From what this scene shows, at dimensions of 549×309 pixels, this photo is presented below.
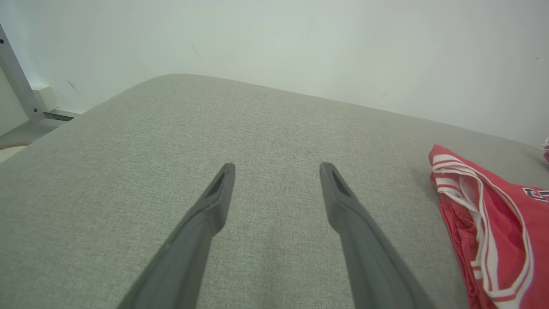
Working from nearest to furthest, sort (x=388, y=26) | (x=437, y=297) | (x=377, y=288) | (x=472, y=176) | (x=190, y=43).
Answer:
(x=377, y=288) → (x=437, y=297) → (x=472, y=176) → (x=388, y=26) → (x=190, y=43)

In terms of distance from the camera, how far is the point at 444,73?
0.577 m

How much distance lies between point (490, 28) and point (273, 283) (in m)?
0.796

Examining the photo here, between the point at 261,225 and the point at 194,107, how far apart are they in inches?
9.22

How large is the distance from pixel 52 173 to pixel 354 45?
2.176 feet

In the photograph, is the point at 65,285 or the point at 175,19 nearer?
the point at 65,285

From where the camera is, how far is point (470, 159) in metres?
0.332

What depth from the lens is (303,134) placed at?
305mm

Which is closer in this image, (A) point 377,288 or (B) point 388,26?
(A) point 377,288

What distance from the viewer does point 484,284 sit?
159mm

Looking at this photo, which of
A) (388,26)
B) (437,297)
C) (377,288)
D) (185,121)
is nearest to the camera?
(377,288)

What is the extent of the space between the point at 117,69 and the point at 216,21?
0.371 meters

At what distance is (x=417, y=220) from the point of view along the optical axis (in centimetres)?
22.1

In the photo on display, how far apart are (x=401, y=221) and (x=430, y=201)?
5.9cm

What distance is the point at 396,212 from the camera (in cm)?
22.4

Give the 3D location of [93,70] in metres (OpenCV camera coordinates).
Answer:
(-0.603, -0.308, 0.653)

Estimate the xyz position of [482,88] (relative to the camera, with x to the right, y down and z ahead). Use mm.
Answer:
(614, -225, 586)

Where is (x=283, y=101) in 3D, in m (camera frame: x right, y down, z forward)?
(0.015, -0.122, 0.402)

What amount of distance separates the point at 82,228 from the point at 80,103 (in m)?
0.834

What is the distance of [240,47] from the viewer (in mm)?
584

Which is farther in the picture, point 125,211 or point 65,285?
point 125,211

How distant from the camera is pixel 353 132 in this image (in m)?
0.334

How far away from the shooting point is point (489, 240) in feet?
0.597
